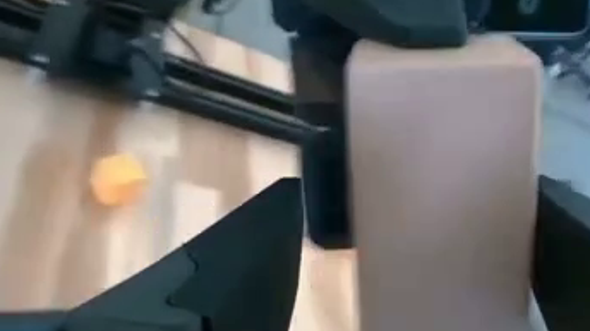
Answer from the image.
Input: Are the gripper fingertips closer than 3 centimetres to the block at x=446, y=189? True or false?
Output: true
